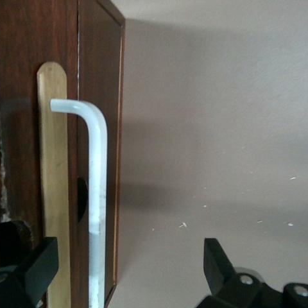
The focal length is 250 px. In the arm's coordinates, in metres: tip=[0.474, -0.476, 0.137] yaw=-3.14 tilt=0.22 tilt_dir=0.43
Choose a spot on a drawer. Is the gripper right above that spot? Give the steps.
Drawer: pixel (58, 192)
Going straight down, the gripper lands at: (161, 187)
Error right in the image ≈ -0.044 m
Error up in the image ≈ 0.041 m, after correcting for the viewing angle (in raw pixels, the point is below the landing spot)
Image right, in the arm's axes = (cos(yaw), sin(yaw)) = (cos(-3.14), sin(-3.14)) = (-1.000, -0.002)
Image up, in the arm's axes = (-sin(yaw), cos(yaw)) = (0.002, -1.000)
Move = error right · image right + error up · image up = -0.044 · (-1.000, -0.002) + 0.041 · (0.002, -1.000) = (0.044, -0.041) m
Goal = tip + move = (0.474, -0.476) + (0.044, -0.041) = (0.518, -0.517) m
Distance to move = √(0.044² + (-0.041)²) = 0.060 m
Lined up (within 0.02 m)? 0.060 ≥ 0.02, so no
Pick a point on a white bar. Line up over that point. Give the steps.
White bar: pixel (96, 199)
Going straight down, the gripper lands at: (161, 187)
Error right in the image ≈ -0.015 m
Error up in the image ≈ 0.040 m, after correcting for the viewing angle (in raw pixels, the point is below the landing spot)
Image right, in the arm's axes = (cos(yaw), sin(yaw)) = (cos(-3.14), sin(-3.14)) = (-1.000, -0.002)
Image up, in the arm's axes = (-sin(yaw), cos(yaw)) = (0.002, -1.000)
Move = error right · image right + error up · image up = -0.015 · (-1.000, -0.002) + 0.040 · (0.002, -1.000) = (0.015, -0.040) m
Goal = tip + move = (0.474, -0.476) + (0.015, -0.040) = (0.489, -0.516) m
Distance to move = √(0.015² + (-0.040)²) = 0.043 m
Lined up before the move (within 0.02 m)? 0.043 ≥ 0.02, so no
